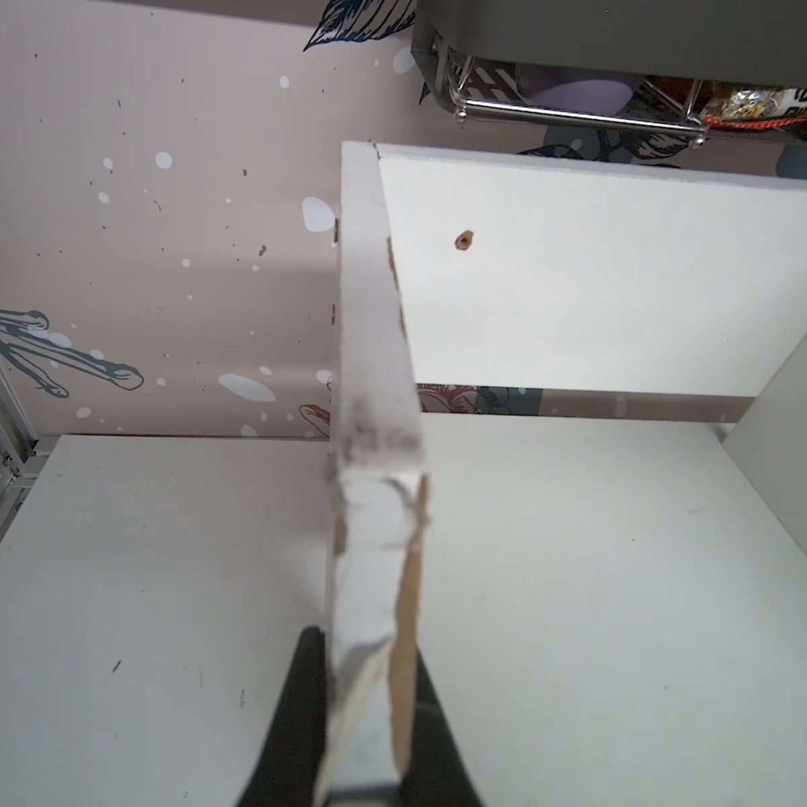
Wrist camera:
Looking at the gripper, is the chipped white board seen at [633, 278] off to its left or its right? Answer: right
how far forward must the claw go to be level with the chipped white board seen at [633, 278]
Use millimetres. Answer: 95 millimetres
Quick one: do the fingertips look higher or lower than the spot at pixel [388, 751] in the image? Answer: higher
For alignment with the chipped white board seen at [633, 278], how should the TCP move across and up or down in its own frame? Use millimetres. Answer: right 94 millimetres, up 51 millimetres
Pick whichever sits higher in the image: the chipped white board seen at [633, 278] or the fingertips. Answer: the chipped white board seen at [633, 278]
